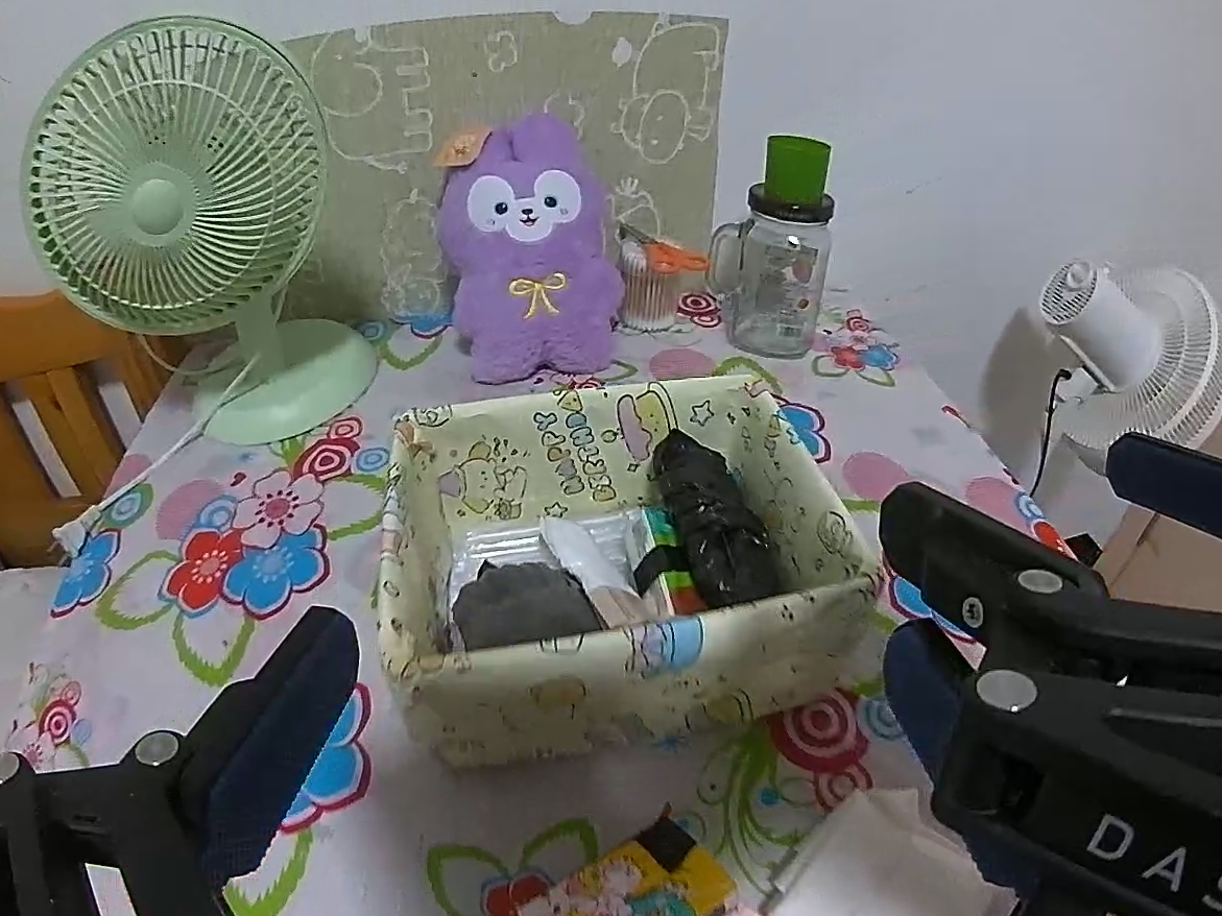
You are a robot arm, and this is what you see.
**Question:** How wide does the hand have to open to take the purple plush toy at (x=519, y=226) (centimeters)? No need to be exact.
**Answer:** The physical width of the purple plush toy at (x=519, y=226) comes out to 12 centimeters.

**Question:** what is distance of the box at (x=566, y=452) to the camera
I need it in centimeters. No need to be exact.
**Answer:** Relative to the camera, the box at (x=566, y=452) sits at a depth of 35 centimeters.

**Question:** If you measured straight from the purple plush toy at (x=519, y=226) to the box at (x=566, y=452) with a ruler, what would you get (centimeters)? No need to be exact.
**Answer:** The vector from the purple plush toy at (x=519, y=226) to the box at (x=566, y=452) has a length of 22 centimeters.

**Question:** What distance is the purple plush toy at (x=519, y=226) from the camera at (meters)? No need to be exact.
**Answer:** The distance from the camera to the purple plush toy at (x=519, y=226) is 0.48 meters.

